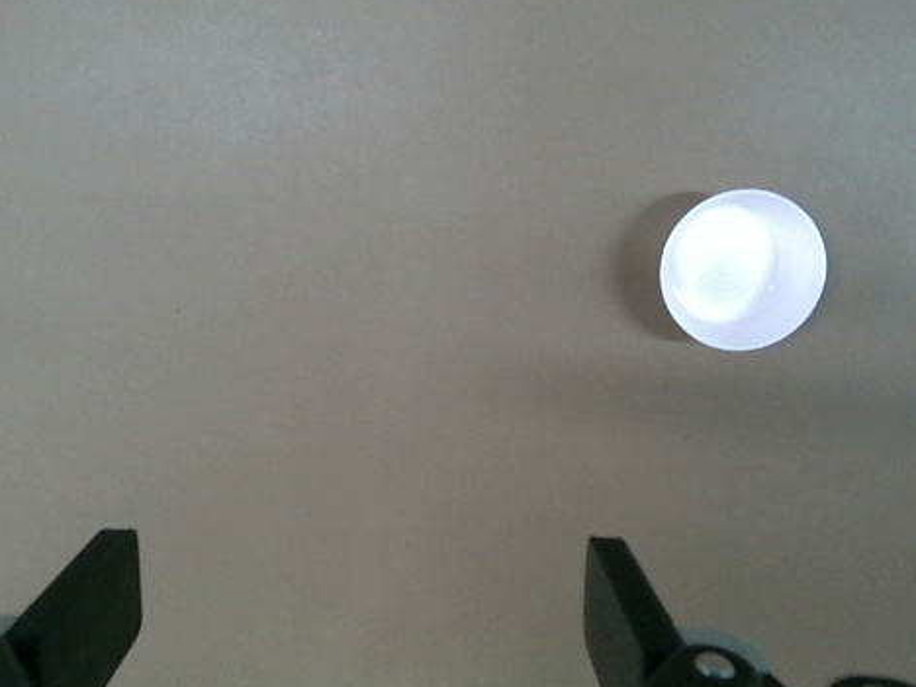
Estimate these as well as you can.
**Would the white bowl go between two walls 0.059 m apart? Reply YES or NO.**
NO.

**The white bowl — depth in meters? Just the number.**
0.595

